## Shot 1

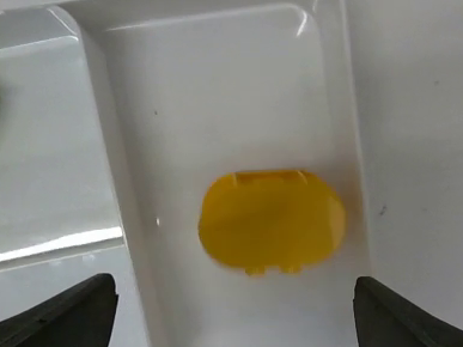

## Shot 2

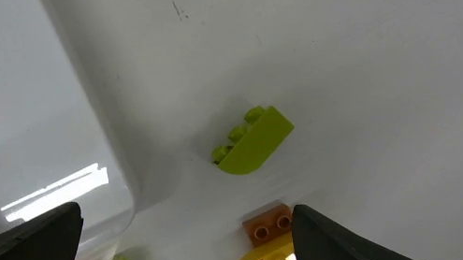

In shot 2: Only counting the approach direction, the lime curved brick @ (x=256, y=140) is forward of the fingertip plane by 6.6 cm.
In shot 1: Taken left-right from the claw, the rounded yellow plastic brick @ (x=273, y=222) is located 1.5 cm right.
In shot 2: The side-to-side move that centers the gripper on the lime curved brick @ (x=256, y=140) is 3.8 cm right.
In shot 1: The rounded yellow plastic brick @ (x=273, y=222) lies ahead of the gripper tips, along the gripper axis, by 5.0 cm.
